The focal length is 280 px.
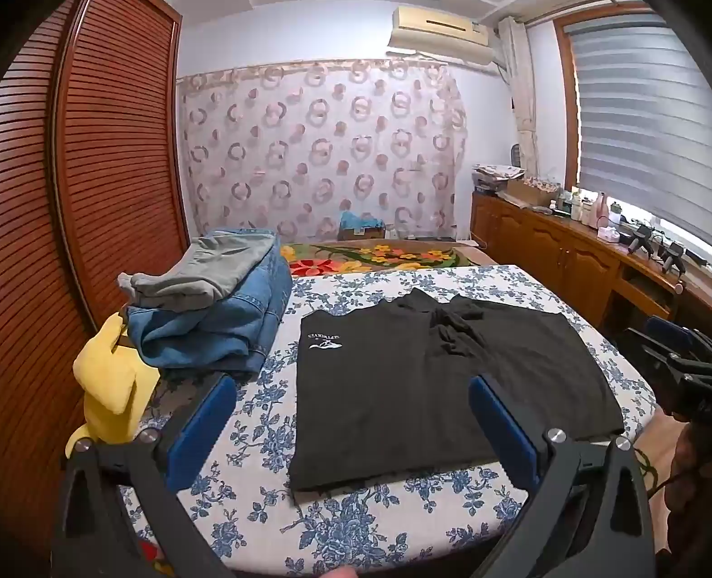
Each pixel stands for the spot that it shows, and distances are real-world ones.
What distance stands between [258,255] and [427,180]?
2015 millimetres

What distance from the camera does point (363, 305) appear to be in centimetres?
44.3

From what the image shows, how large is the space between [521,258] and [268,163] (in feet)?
6.417

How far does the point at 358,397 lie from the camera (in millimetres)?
275

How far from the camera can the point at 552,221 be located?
1.309 meters

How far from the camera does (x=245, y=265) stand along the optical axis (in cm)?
32.6

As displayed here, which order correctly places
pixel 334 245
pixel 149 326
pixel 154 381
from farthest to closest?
pixel 334 245 → pixel 154 381 → pixel 149 326

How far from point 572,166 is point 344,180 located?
1772 mm

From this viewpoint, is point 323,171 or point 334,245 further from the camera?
point 323,171

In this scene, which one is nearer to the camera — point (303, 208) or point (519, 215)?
point (519, 215)

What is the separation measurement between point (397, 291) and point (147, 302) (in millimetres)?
383

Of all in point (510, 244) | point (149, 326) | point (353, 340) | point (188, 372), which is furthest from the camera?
point (510, 244)

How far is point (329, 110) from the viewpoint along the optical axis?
176.7 cm

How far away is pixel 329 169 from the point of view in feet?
6.504

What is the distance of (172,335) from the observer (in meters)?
0.240

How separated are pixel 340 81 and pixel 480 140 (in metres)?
1.253

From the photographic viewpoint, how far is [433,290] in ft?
1.582

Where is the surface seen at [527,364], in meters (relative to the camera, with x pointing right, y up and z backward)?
(0.221, -0.095, -0.298)

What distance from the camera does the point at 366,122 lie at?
6.057 feet

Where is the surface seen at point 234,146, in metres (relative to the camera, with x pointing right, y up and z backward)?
(-0.918, 1.094, -1.771)

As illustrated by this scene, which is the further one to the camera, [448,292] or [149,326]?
[448,292]

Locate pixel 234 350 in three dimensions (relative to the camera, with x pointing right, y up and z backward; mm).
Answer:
(-129, -65, -272)

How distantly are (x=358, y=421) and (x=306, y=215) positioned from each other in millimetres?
2035
